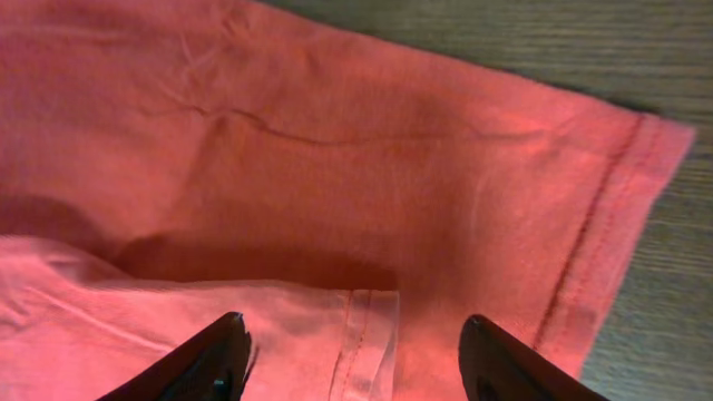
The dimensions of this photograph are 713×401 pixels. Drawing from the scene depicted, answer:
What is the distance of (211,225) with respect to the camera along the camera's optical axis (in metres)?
0.142

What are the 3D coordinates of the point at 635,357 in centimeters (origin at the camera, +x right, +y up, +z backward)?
(8.9, -5.0, -11.3)

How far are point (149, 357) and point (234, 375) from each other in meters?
0.078

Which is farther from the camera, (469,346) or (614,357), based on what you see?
(614,357)

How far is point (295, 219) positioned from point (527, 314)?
8.7 centimetres

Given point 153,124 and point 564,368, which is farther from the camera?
point 153,124

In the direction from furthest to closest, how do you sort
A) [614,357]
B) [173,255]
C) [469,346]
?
[173,255] > [614,357] > [469,346]

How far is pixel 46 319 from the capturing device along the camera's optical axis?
5.84 inches

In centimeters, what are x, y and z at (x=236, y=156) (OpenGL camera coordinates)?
(-4.6, 1.7, -14.3)

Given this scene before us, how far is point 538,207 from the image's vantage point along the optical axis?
0.399ft

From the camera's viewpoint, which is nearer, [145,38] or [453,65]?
[453,65]

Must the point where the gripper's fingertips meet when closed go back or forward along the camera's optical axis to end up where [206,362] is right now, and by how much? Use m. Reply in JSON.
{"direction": "back", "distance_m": 0.025}

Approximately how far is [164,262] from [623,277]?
163 mm

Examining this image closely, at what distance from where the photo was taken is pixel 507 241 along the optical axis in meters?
0.122

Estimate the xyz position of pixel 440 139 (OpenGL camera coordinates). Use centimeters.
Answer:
(3.1, 2.1, -13.0)

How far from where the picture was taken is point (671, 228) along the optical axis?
0.114 m

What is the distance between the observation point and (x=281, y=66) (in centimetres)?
14.3

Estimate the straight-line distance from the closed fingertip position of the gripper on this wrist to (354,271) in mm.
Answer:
37

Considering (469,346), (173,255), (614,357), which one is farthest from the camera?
(173,255)

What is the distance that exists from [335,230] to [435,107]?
0.057 metres

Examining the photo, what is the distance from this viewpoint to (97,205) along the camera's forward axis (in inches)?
5.94

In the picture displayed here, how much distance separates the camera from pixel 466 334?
0.093m

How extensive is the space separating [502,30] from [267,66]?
0.294 feet

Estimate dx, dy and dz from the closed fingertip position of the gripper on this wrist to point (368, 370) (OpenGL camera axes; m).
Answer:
(0.005, -0.023, -0.026)

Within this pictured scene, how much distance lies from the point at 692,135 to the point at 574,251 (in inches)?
2.07

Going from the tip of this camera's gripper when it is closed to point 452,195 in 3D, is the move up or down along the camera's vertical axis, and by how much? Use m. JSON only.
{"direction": "up", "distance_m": 0.036}

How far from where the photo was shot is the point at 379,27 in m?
0.137
